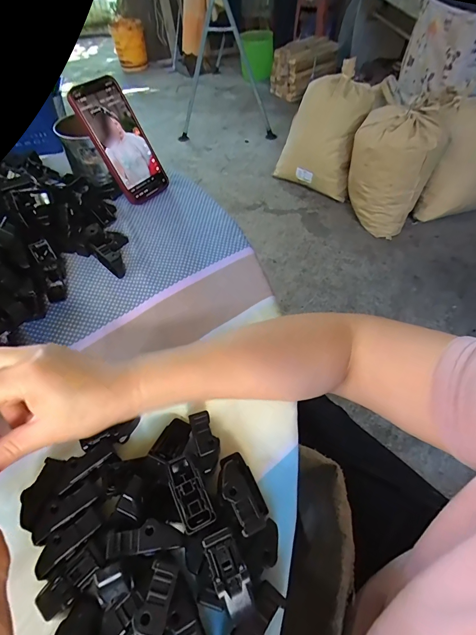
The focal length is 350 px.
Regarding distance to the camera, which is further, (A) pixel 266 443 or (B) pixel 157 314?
(B) pixel 157 314

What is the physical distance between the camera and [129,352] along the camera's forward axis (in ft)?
1.186

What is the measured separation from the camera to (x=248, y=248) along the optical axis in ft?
1.525

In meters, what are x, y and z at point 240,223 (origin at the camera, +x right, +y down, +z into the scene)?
(0.010, -0.477, 1.760)

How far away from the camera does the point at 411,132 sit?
1413mm

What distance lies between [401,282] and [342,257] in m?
0.278

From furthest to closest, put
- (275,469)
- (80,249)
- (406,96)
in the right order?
1. (406,96)
2. (80,249)
3. (275,469)

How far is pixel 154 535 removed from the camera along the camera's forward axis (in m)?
0.229

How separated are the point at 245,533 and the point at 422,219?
1.966m

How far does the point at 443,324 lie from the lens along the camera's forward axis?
1425 mm

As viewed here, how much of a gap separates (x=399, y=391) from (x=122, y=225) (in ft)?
1.350

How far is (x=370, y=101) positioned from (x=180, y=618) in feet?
7.160

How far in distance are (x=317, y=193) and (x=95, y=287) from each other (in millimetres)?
1745

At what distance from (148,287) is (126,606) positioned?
0.973ft

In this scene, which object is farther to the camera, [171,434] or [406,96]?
[406,96]

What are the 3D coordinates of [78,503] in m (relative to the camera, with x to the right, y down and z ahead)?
(-0.116, 0.135, 0.255)

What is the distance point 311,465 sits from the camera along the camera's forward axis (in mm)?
478

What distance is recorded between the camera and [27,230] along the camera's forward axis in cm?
43.4

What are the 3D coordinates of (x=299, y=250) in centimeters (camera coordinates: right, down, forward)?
(29.2, -31.9, 165.3)

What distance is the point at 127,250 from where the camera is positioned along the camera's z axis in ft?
1.523

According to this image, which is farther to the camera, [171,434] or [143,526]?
[171,434]

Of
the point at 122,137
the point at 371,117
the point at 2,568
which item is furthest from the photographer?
the point at 371,117

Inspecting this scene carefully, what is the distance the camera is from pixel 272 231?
5.723ft
